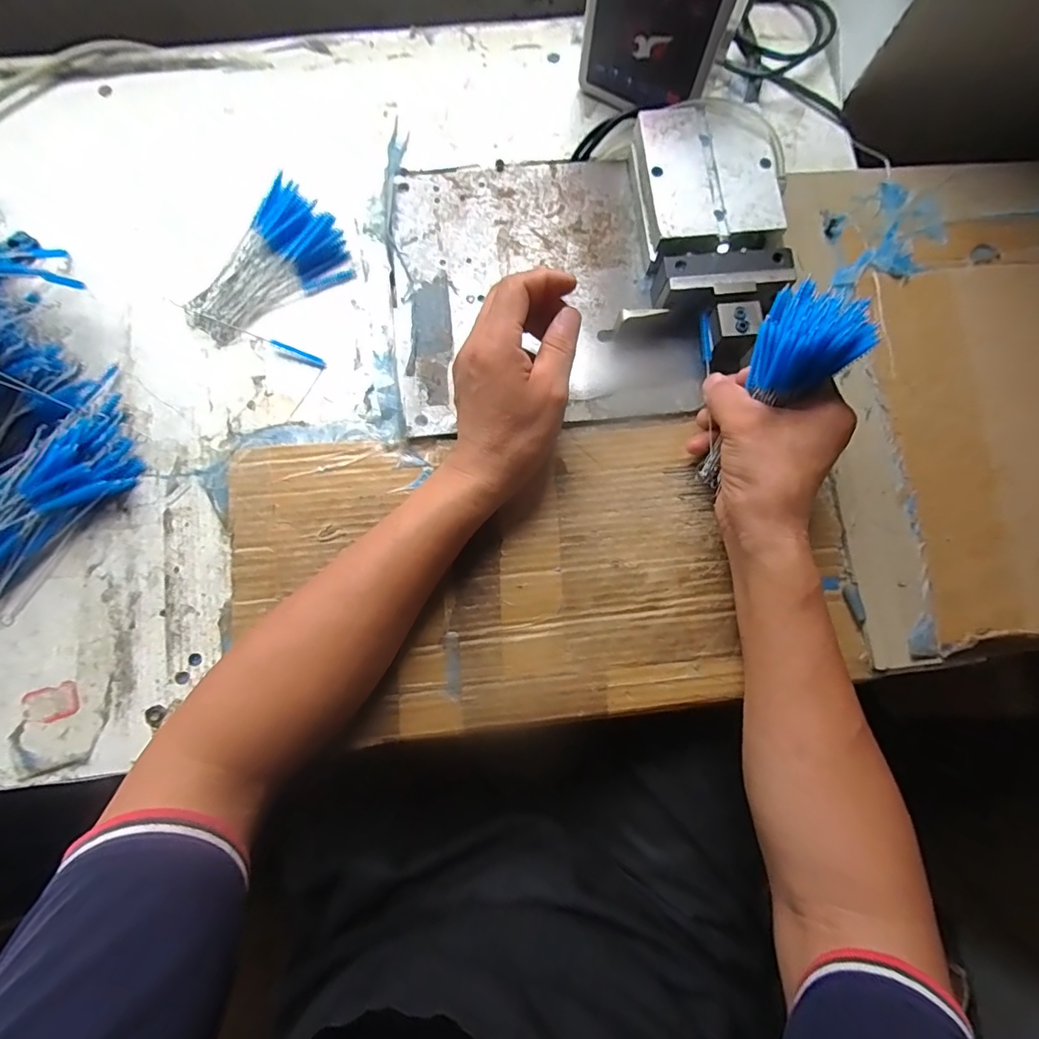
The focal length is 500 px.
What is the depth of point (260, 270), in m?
0.381
